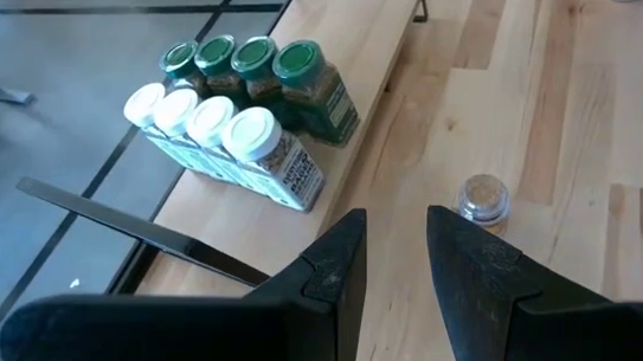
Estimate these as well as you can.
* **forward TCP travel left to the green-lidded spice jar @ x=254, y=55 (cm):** 25.8
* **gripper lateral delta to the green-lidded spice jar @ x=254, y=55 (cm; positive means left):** +10.4
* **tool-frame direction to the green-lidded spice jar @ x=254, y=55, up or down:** up
